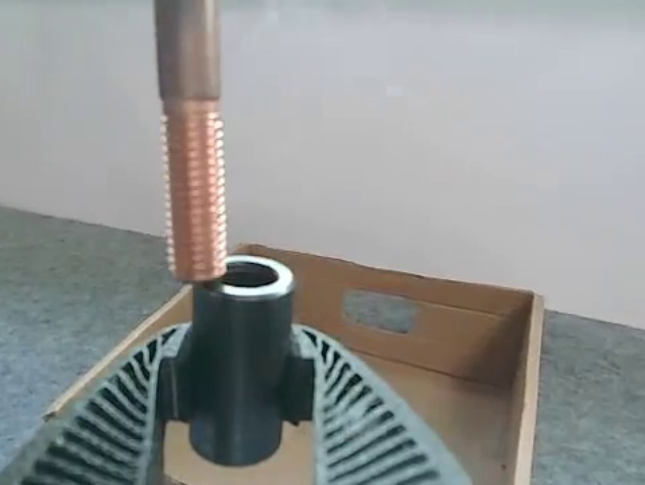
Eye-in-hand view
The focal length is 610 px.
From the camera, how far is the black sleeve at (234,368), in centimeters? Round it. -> 11 cm.
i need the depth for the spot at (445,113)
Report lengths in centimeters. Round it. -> 42 cm, roughly.
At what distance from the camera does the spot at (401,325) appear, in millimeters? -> Estimated at 424 mm.
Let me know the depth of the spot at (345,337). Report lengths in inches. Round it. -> 16 in or so.
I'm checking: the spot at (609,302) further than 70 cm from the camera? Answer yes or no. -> no
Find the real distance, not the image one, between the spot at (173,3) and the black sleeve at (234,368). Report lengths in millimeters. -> roughly 62 mm
